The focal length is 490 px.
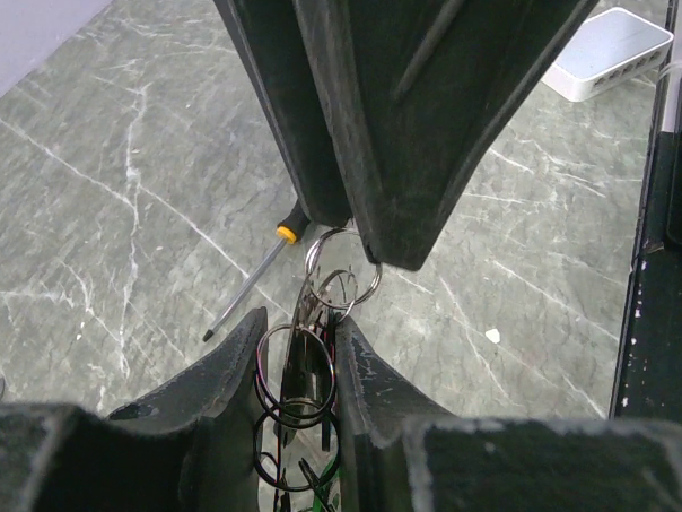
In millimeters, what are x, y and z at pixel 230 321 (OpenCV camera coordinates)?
(-81, 48, 355)

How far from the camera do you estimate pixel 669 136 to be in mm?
392

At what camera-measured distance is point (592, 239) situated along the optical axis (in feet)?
1.153

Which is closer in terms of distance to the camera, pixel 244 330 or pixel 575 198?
pixel 244 330

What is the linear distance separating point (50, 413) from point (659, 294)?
1.190 feet

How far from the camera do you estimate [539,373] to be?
301 millimetres

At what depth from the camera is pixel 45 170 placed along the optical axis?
494 millimetres

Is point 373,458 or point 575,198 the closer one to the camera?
point 373,458

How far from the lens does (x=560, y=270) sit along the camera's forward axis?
0.341m

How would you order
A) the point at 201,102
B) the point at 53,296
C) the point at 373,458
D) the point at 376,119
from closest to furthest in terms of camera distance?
the point at 373,458 < the point at 376,119 < the point at 53,296 < the point at 201,102

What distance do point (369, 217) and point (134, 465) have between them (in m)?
0.064

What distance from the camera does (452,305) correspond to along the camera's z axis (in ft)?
1.106

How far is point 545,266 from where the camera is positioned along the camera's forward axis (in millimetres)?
344

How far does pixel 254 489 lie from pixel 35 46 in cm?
71.7

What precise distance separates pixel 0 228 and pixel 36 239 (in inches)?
1.96

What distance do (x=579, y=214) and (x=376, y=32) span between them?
0.332m

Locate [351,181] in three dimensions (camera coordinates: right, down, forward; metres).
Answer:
(0.002, -0.015, 0.097)

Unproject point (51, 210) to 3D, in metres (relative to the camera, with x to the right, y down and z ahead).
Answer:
(-0.278, -0.043, 0.457)

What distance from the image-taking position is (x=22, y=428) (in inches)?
1.28

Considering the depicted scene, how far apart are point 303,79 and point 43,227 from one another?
428mm

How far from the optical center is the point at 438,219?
0.334ft

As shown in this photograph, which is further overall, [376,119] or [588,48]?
[588,48]

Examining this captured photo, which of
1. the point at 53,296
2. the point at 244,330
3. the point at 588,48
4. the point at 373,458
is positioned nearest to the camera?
the point at 373,458
